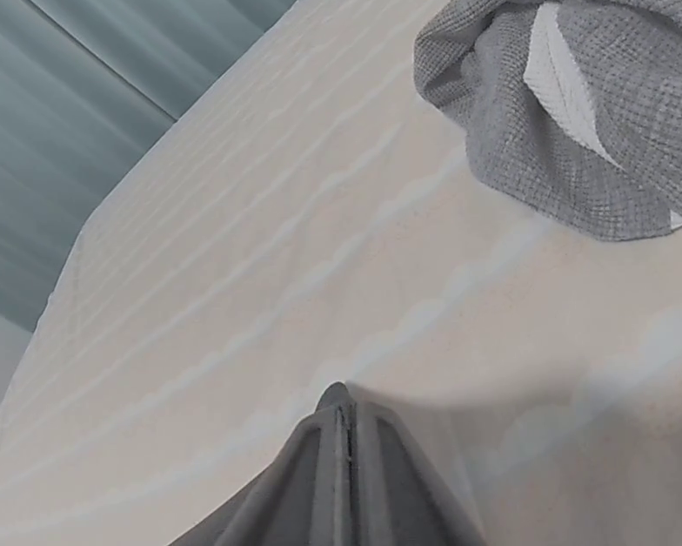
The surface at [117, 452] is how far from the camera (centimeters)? Depth: 36.7cm.
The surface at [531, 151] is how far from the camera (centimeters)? Depth: 17.7cm.
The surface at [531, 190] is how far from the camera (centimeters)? Depth: 17.6cm.
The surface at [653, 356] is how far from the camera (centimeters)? Depth: 13.5cm.
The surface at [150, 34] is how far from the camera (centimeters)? Depth: 116.6cm.
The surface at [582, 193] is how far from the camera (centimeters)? Depth: 17.1cm.
